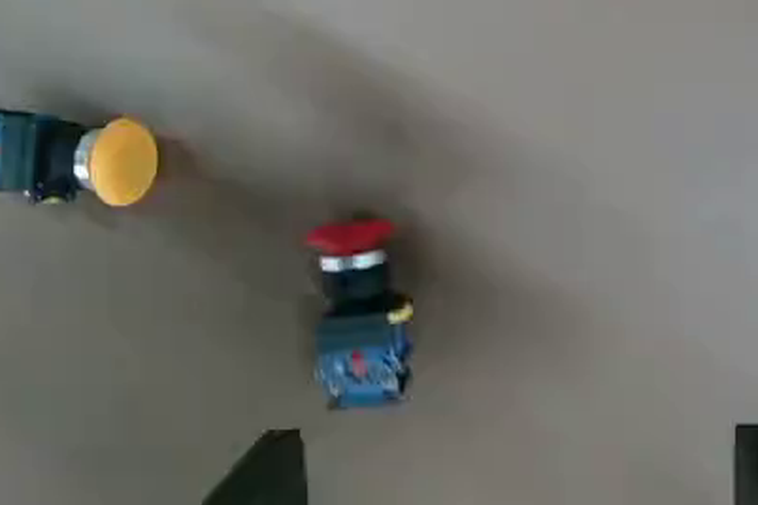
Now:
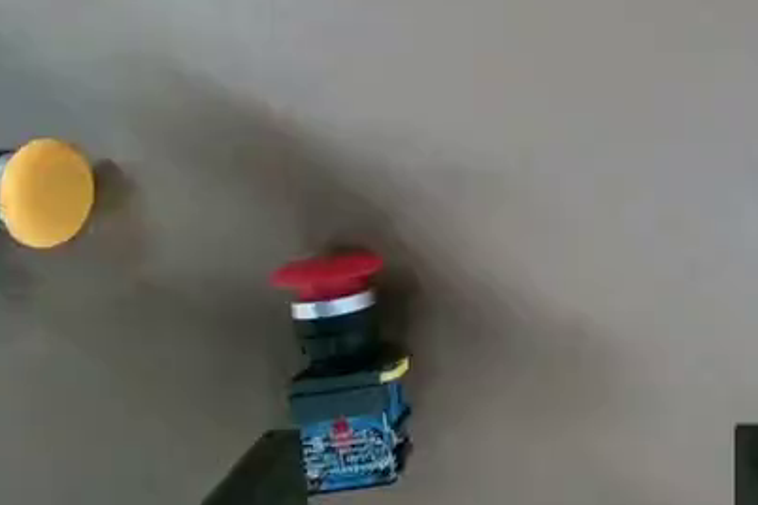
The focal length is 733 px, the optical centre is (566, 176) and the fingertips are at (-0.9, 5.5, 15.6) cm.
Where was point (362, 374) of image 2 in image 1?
[374, 314]
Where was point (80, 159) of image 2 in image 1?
[148, 136]
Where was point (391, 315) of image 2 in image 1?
[399, 262]
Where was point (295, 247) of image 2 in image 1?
[322, 212]
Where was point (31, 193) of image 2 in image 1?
[112, 169]
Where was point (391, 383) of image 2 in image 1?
[397, 324]
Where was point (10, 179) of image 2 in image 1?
[97, 160]
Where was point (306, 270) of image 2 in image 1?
[331, 233]
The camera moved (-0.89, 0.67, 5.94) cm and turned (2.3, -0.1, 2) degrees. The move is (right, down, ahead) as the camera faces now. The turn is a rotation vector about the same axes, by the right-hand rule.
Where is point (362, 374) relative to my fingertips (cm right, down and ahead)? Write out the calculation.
Same point in image 1: (374, 314)
Lens distortion: small
With the camera's turn undone = (374, 314) rotated by (-2.3, 0.1, -2) degrees = (379, 351)
Parallax in y = 351 - 374 = -23 px
Pixels from centre = 351 - 176 = 175 px
Depth = (focal length * move down - pixels from centre * move ahead) / parallax = (733 * 0.67 - 175 * 5.94) / (-23) = (491.11 - 1039.5) / (-23) = -548.39 / (-23) = 23.8 cm
Right of the camera = (x - centre x) * depth / focal length = (362 - 566) * 23.8 / 733 = -6.6 cm
Down from the camera = (y - centre y) * depth / focal length = (374 - 176) * 23.8 / 733 = 6.4 cm
Offset = (right, down, depth) - fingertips = (-6.6, 6.4, 23.8) - (-0.9, 5.5, 15.6) = (-5.7, 0.9, 8.2) cm
Would closing now pinch that exact spot? no
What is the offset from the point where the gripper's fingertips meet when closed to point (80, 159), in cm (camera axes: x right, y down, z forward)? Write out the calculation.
Same point in image 1: (148, 136)
Lens distortion: small
With the camera's turn undone = (148, 136) rotated by (-2.3, 0.1, -2) degrees = (149, 180)
Parallax in x = 149 - 80 = 69 px
Pixels from centre = 149 - 566 = -417 px
Depth = (focal length * move right - pixels from centre * move ahead) / parallax = (733 * (-0.89) - (-417) * 5.94) / 69 = (-652.37 - (-2476.98)) / 69 = 1824.61 / 69 = 26.4 cm
Right of the camera ≈ -17.7 cm
Down from the camera ≈ -0.6 cm
Offset = (right, down, depth) - fingertips = (-17.7, -0.6, 26.4) - (-0.9, 5.5, 15.6) = (-16.8, -6.1, 10.8) cm
Would closing now pinch that exact spot? no
